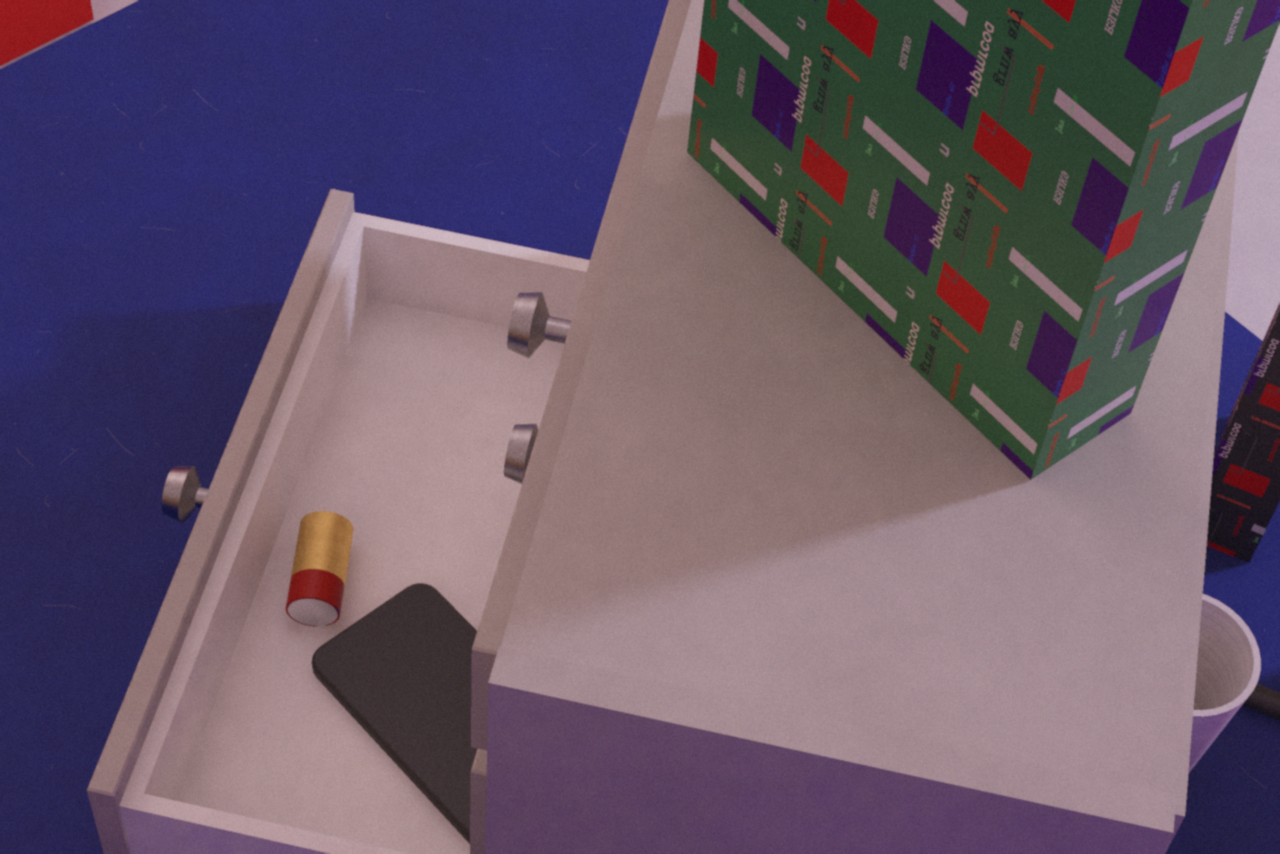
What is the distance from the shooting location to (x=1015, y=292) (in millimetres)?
810

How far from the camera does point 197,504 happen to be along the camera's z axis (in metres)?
1.109

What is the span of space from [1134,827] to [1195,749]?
286 millimetres

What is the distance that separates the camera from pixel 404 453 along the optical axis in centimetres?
117.9

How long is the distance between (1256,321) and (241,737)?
5.049ft

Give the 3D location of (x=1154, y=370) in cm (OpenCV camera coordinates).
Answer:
(19.8, -2.2, 89.5)

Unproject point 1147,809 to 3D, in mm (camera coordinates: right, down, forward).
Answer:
(170, 128, 780)

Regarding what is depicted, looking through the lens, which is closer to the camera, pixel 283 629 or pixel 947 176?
pixel 947 176

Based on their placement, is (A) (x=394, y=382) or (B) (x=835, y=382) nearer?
(B) (x=835, y=382)

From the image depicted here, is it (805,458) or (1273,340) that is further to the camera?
(1273,340)

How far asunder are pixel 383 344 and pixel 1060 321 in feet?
1.662

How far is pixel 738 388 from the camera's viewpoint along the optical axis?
877mm

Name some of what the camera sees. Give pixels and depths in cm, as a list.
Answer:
- battery (319, 569): 110.3 cm

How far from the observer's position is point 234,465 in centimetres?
108.2

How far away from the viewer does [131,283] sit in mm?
1257

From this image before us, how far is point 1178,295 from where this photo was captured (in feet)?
3.016

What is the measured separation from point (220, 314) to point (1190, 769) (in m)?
0.554

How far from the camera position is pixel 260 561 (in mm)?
1119
